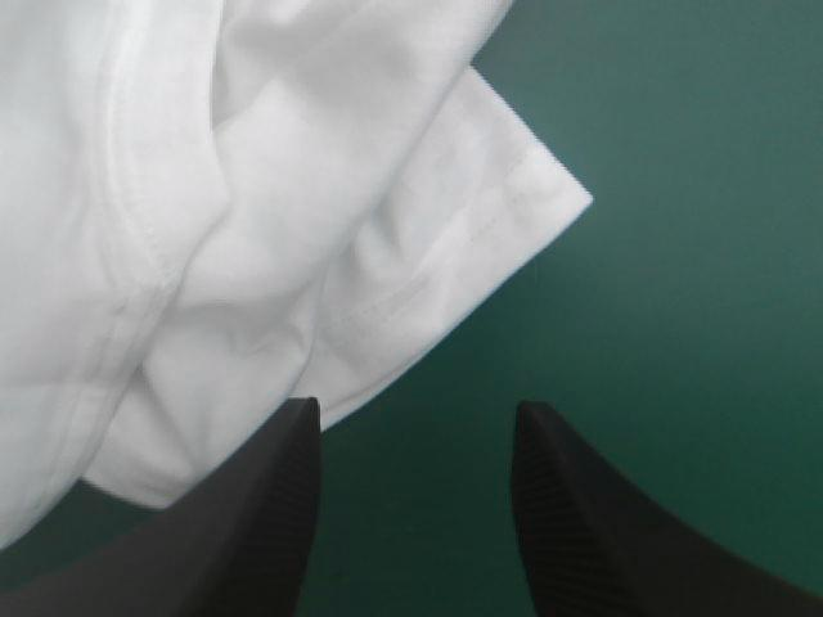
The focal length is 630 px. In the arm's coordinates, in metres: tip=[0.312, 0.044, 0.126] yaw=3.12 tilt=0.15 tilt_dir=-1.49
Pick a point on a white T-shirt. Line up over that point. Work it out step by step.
White T-shirt: pixel (264, 196)
Spot straight below the gripper: (417, 365)
Error right in the image ≈ -0.039 m
Error up in the image ≈ 0.043 m
Image right, in the arm's axes = (cos(yaw), sin(yaw)) = (cos(3.12), sin(3.12)) = (-1.000, 0.022)
Image up, in the arm's axes = (-sin(yaw), cos(yaw)) = (-0.022, -1.000)
Move = error right * image right + error up * image up = -0.039 * (-1.000, 0.022) + 0.043 * (-0.022, -1.000) = (0.038, -0.044) m
New position = tip + move = (0.312, 0.044) + (0.038, -0.044) = (0.350, 0.000) m
Length of the move = sqrt(0.038^2 + (-0.044)^2) = 0.058 m
Lined up before moving (within 0.02 m)? 0.058 >= 0.02, so no
